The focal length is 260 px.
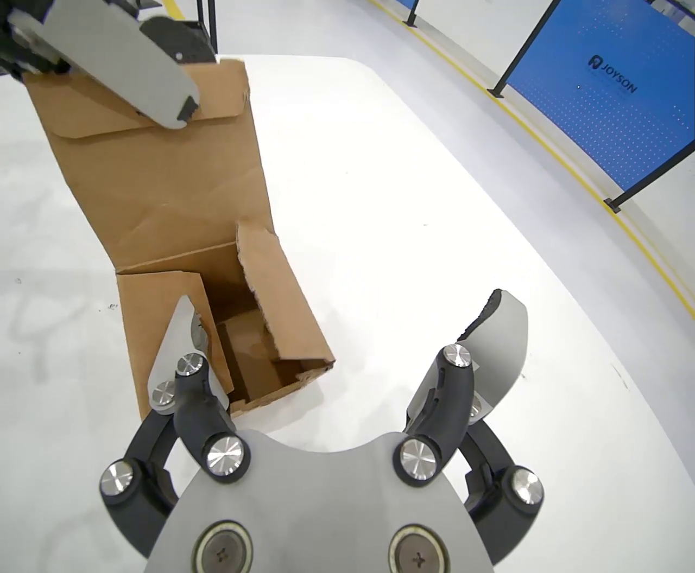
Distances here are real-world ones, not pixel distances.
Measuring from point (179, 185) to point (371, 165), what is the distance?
265mm

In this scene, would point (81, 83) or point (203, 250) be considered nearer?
point (81, 83)

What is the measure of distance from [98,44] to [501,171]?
2142 mm

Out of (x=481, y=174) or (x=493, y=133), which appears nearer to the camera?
(x=481, y=174)

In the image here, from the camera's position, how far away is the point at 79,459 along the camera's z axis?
151 millimetres

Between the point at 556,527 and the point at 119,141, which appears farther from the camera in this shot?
the point at 556,527

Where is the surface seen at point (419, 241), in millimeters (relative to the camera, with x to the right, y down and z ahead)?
(98, -46, 287)

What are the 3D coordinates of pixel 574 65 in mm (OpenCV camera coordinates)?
(1837, -1640, 1672)

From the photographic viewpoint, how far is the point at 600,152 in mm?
1776

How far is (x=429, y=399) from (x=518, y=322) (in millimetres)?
40

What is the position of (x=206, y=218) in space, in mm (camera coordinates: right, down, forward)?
(-65, -34, 136)

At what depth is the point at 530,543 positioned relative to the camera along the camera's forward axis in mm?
175

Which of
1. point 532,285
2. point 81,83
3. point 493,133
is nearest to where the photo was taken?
point 81,83

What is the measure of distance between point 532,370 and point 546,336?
1.96 inches

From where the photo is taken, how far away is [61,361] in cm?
17.2

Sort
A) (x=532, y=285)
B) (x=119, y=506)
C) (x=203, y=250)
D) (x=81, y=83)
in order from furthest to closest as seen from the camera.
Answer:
(x=532, y=285)
(x=203, y=250)
(x=81, y=83)
(x=119, y=506)

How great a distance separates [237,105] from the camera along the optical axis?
0.365 ft

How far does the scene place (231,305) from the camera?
0.652 ft

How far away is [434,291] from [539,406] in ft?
0.465

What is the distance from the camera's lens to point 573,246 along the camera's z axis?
1476 millimetres

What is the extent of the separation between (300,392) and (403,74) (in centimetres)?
265.9

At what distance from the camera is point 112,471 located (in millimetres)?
66

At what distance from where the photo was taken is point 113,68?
0.081 metres
